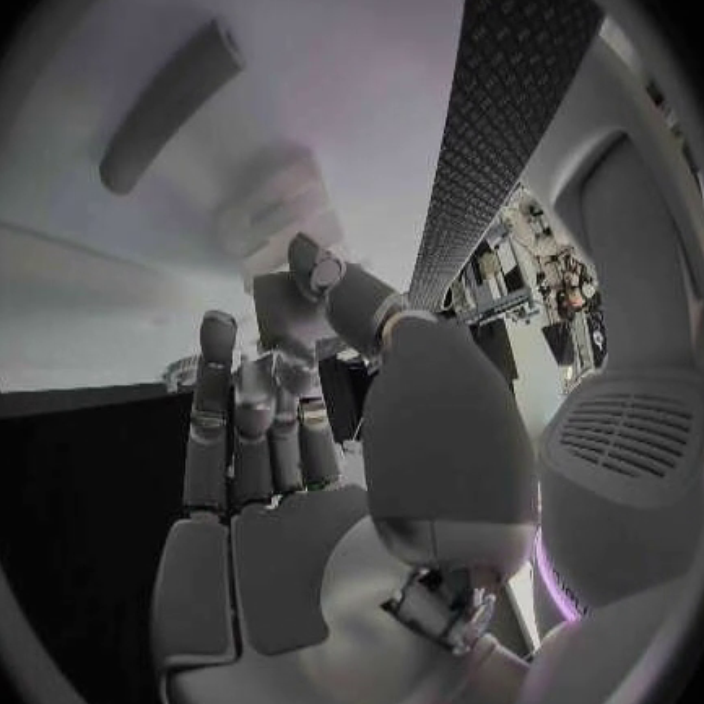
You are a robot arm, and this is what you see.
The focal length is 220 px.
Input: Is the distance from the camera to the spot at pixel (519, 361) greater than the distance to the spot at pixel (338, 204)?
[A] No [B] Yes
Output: B
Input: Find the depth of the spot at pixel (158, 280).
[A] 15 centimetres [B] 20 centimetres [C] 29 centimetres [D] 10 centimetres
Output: D
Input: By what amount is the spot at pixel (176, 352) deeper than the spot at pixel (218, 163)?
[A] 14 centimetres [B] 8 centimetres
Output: A
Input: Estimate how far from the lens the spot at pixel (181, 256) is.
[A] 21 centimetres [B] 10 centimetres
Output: B
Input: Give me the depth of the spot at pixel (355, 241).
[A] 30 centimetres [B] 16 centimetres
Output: B
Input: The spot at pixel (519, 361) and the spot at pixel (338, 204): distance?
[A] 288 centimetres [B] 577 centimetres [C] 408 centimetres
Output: A
